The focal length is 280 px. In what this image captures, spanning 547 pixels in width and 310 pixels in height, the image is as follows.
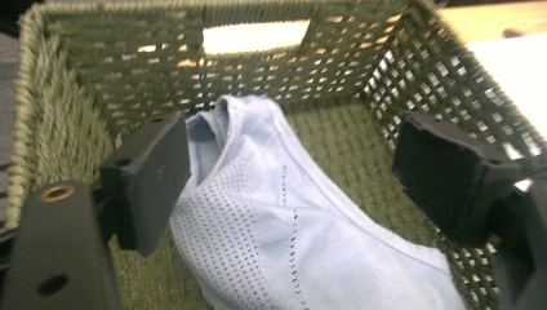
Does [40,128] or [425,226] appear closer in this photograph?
[40,128]

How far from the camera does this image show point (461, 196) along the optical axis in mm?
80

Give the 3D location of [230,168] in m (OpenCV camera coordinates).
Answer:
(-0.028, 0.009, 0.183)

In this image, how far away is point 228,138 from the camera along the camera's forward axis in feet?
0.653

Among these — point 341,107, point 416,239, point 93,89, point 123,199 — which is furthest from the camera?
point 341,107

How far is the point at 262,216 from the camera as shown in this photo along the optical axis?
0.163 metres

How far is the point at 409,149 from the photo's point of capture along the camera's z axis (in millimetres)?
99

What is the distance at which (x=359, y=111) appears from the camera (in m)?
0.297

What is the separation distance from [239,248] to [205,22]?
0.463ft

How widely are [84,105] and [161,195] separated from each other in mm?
134

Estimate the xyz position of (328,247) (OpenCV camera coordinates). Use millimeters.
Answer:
(33, 55, 167)

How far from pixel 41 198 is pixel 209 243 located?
10.0 cm

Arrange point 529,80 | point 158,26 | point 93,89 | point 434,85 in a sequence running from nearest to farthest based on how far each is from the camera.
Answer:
point 158,26
point 93,89
point 434,85
point 529,80

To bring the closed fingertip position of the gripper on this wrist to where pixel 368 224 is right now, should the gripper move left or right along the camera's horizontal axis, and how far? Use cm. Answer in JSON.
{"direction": "right", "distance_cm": 5.7}

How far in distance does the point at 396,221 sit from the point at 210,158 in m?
0.169

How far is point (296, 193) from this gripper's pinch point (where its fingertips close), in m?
0.090

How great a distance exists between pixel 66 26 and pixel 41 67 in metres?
0.033

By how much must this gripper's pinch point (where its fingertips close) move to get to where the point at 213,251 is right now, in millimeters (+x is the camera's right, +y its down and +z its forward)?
(-43, 46, 43)

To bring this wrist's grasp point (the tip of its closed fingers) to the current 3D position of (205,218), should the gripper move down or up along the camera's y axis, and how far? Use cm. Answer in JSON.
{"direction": "down", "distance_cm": 2.9}

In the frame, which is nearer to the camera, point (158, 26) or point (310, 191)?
point (158, 26)

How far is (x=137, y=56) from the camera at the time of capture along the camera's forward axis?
18.5 centimetres

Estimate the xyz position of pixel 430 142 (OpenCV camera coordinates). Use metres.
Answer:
(0.051, -0.004, 0.090)

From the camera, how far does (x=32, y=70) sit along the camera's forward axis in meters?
0.130

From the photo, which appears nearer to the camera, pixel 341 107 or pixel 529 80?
pixel 341 107

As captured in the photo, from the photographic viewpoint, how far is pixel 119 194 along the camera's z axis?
72mm

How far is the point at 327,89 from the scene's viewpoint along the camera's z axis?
286 mm

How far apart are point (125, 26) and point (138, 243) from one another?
0.470 ft
